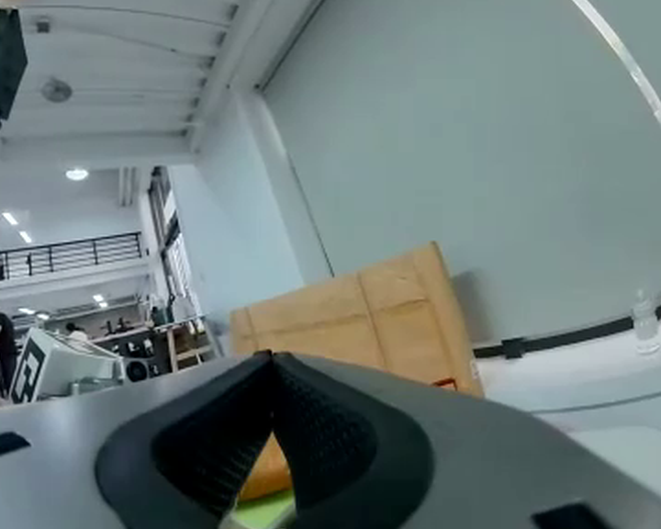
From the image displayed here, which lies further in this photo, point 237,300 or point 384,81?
point 237,300

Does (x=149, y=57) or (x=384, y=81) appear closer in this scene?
(x=384, y=81)

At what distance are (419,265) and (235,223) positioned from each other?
167.9cm

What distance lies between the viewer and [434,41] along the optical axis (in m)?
1.056

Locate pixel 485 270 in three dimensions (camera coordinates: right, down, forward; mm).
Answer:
(703, 44, 1236)

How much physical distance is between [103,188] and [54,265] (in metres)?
1.842

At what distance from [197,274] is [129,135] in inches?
76.45

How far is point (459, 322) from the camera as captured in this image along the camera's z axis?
110.4cm

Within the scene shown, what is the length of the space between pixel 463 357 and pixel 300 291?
3.301 ft

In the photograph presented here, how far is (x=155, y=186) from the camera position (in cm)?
465.2

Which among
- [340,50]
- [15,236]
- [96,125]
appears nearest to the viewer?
[340,50]

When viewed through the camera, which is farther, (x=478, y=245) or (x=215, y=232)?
(x=215, y=232)

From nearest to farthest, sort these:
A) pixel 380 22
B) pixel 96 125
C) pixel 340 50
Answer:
pixel 380 22
pixel 340 50
pixel 96 125

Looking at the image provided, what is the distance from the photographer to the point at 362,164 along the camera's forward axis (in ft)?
5.077

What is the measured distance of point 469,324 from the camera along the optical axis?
1.343m

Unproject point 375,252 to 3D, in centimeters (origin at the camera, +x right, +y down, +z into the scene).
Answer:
(26.2, -6.7, 164.2)

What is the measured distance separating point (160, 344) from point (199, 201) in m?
1.685

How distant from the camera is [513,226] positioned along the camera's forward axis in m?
1.107

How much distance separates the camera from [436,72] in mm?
1111

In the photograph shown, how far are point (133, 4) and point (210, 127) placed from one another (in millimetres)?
1355

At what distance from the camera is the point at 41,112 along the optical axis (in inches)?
52.26

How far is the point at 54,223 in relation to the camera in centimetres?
356.5

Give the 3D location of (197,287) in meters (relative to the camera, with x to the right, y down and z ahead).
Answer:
(-1.773, 0.355, 3.486)
